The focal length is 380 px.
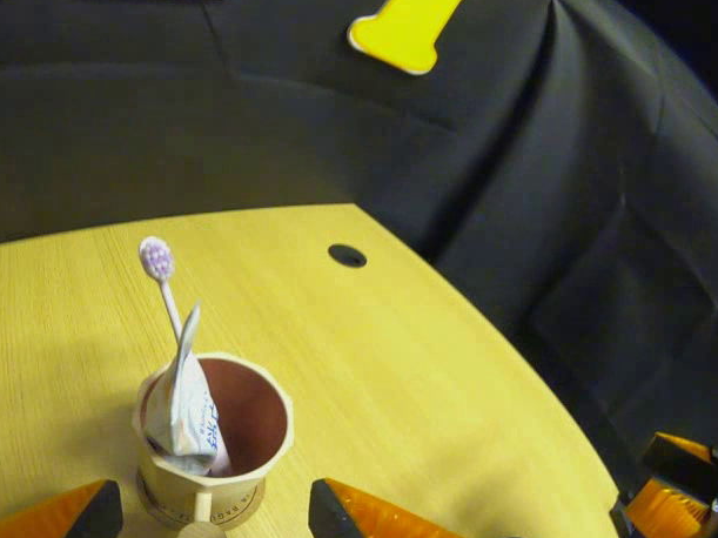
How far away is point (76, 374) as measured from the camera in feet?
0.76

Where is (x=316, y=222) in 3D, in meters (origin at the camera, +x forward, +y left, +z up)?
(0.579, 0.062, 0.081)

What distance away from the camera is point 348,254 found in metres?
0.53

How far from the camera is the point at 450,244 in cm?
76.3

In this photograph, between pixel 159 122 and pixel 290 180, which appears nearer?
pixel 159 122

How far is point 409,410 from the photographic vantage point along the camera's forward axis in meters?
0.34

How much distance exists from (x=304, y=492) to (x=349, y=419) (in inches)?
3.45

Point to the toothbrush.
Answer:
(163, 280)

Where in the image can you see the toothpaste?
(183, 416)

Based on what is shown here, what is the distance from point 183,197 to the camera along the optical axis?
1.291 ft

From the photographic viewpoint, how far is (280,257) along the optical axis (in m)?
0.47

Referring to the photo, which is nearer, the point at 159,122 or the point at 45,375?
the point at 45,375

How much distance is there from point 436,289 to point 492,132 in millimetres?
374

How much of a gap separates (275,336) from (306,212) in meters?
0.30

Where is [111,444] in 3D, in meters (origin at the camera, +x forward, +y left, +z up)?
(0.198, 0.171, -0.144)

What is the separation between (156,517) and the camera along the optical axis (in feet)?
0.55

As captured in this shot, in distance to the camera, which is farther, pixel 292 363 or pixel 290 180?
pixel 290 180

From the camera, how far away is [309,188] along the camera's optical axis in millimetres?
521

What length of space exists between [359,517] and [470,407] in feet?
1.00
